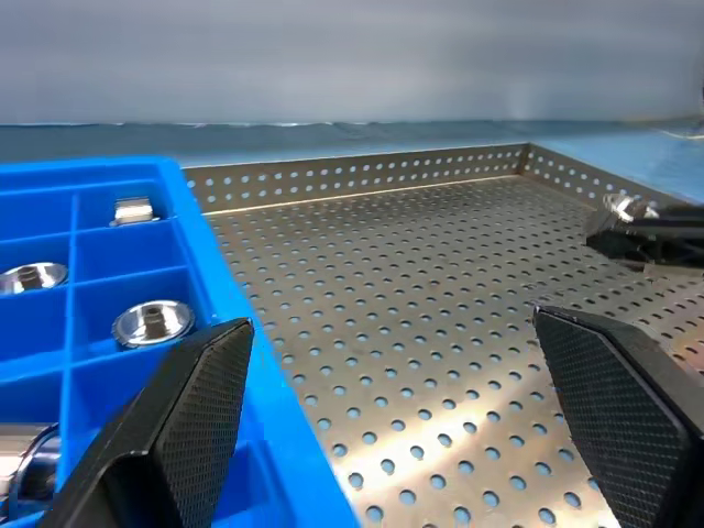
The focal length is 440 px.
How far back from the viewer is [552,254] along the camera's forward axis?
0.365m

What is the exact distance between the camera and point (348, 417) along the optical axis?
0.207 meters

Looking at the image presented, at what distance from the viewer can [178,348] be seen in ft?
0.270

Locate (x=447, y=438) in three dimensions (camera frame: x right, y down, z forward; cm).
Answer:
(4.4, 8.1, 20.3)

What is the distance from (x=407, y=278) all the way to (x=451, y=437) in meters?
0.128

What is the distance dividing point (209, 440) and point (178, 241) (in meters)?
0.163

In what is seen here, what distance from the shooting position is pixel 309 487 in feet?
0.339

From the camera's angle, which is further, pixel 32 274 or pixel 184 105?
pixel 184 105

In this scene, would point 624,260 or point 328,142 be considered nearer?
point 624,260

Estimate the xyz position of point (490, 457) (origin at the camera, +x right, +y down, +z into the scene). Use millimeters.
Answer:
(63, 88, 198)

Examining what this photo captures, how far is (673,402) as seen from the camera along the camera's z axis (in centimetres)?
6.2

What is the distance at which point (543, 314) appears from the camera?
0.103m

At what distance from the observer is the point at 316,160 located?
0.395m

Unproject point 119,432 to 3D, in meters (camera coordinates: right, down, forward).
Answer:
(-0.034, 0.024, 0.062)

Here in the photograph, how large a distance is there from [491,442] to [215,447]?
161mm

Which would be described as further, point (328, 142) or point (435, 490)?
point (328, 142)

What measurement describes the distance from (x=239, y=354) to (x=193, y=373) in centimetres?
2.2

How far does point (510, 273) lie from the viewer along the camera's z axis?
0.331 metres

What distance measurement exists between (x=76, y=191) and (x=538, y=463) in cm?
28.1

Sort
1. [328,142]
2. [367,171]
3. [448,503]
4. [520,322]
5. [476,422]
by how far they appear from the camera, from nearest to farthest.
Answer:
[448,503]
[476,422]
[520,322]
[367,171]
[328,142]

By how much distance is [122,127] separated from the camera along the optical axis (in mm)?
509

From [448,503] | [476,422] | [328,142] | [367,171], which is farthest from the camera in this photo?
[328,142]

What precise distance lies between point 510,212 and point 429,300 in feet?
0.620
